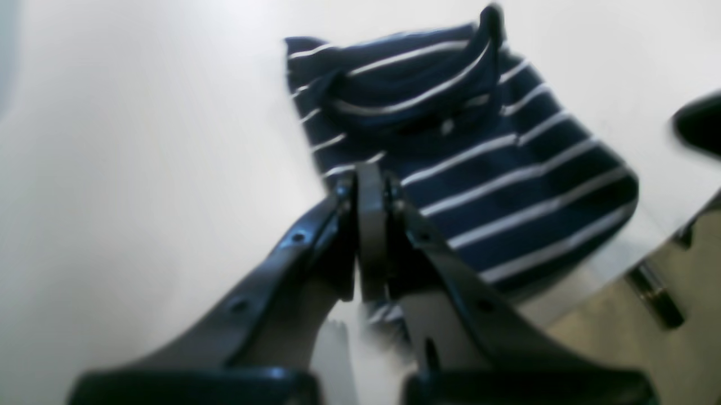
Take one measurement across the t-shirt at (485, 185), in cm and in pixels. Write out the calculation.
Actual size: about 22.6 cm
Opposite edges: (369, 42), (557, 273)
Size in pixels = sqrt((557 - 369)^2 + (273 - 42)^2) = 298 px
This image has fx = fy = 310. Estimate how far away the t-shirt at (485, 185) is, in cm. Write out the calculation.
Distance from the camera = focal length * actual size / size in pixels = 310 * 22.6 / 298 = 23.5 cm
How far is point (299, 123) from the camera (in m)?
0.23
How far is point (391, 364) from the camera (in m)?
0.19
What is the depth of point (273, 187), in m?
0.21
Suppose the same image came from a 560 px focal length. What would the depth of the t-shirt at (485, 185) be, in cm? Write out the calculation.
Distance from the camera = focal length * actual size / size in pixels = 560 * 22.6 / 298 = 42.5 cm
